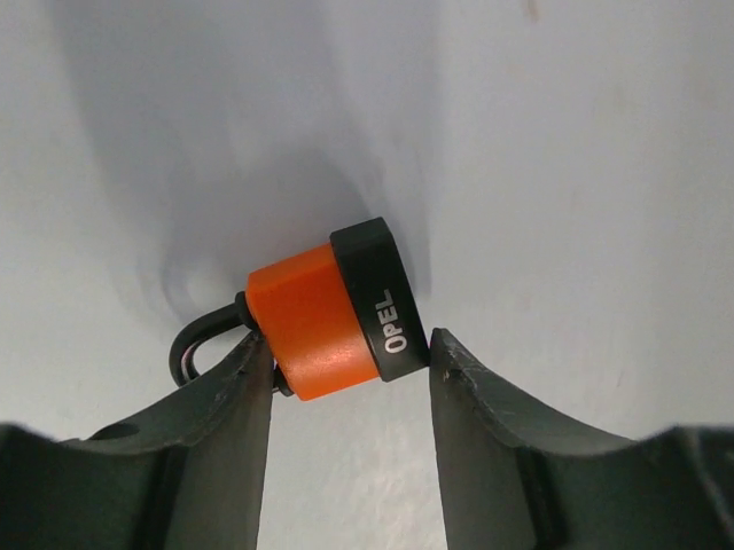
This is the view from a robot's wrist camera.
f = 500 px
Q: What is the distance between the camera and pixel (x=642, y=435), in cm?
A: About 19.2 centimetres.
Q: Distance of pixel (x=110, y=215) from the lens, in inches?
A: About 5.3 inches.
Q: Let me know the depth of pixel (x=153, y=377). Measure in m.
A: About 0.157 metres.
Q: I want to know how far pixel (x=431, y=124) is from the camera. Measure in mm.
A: About 134 millimetres.
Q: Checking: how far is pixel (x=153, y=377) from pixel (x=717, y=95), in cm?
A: About 18.8 centimetres.
